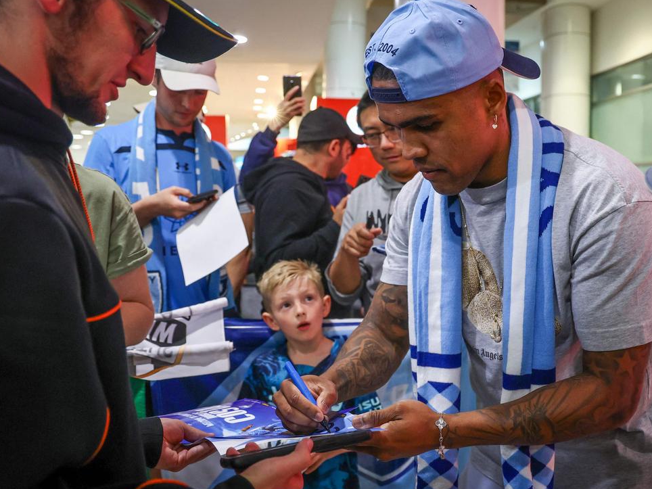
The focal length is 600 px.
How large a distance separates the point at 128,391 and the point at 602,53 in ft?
38.8

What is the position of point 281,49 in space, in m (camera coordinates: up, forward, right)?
(3.44, 10.60, -0.78)

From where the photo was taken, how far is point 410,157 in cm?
147

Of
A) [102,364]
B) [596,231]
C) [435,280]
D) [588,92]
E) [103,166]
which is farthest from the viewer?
[588,92]

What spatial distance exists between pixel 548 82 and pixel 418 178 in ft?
33.7

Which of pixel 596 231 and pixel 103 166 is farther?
pixel 103 166

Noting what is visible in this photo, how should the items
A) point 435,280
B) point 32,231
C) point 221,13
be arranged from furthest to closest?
point 221,13, point 435,280, point 32,231

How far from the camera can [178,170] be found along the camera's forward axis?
9.76 feet

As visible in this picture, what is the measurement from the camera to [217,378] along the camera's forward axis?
9.05 ft

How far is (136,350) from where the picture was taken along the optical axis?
8.19 ft

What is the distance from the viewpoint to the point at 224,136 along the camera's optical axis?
12103 mm

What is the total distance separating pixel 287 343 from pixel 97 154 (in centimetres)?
127

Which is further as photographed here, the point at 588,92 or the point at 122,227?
the point at 588,92

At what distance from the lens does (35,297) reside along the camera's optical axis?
689 mm

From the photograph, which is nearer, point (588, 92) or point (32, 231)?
point (32, 231)

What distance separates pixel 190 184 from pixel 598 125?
34.1ft

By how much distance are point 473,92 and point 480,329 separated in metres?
0.62

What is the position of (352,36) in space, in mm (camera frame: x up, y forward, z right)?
(3536, 10222, 444)

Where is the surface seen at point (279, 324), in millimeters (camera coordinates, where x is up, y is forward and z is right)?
(-363, 2707, -209)

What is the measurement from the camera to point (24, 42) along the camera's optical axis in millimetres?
797

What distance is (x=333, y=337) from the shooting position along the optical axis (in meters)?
2.76

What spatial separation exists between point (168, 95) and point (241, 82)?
1093cm

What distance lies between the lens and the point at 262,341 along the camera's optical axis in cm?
277
